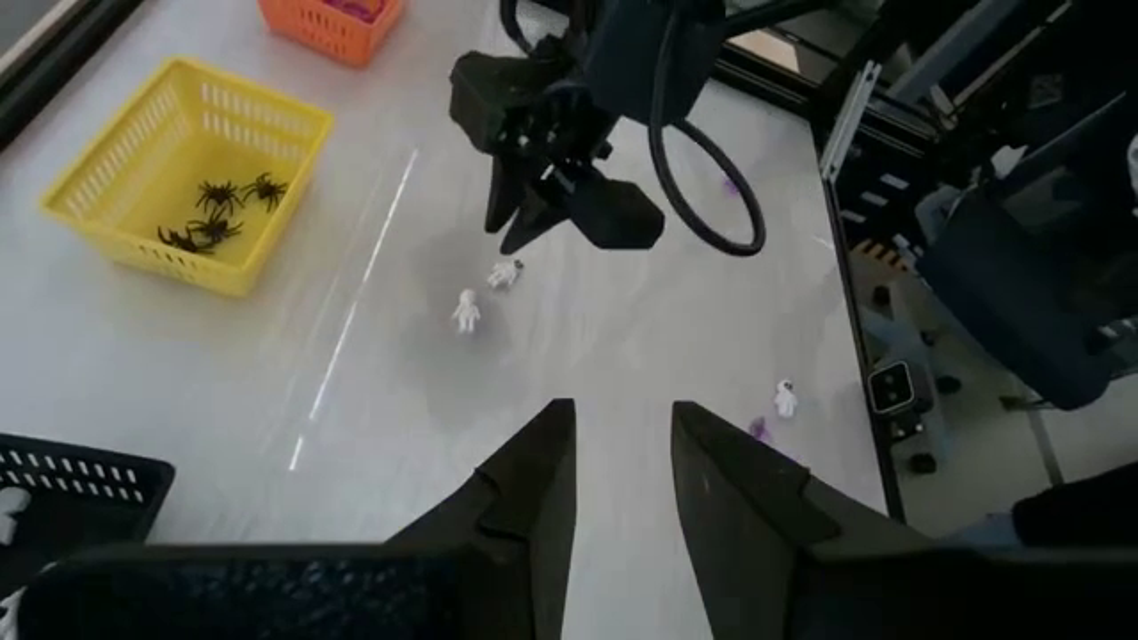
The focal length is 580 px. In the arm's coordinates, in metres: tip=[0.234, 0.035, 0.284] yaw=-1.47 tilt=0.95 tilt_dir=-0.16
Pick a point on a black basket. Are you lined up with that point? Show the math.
Black basket: at (96, 488)
Where the gripper would land if it went straight down: (427, 602)
Offset right in the picture ≈ -0.179 m
Offset up in the picture ≈ 0.043 m
Picture right, in the arm's axes = (cos(yaw), sin(yaw)) = (cos(-1.47), sin(-1.47)) = (0.101, -0.995)
Picture up, in the arm's axes = (-sin(yaw), cos(yaw)) = (0.995, 0.101)
Move = offset right × picture right + offset up × picture up = -0.179 × (0.101, -0.995) + 0.043 × (0.995, 0.101) = (0.025, 0.182) m
Target = tip + move = (0.234, 0.035) + (0.025, 0.182) = (0.259, 0.217) m
Length of the move = √(0.025² + 0.182²) = 0.184 m
Lined up (within 0.02 m)? 0.184 ≥ 0.02, so no
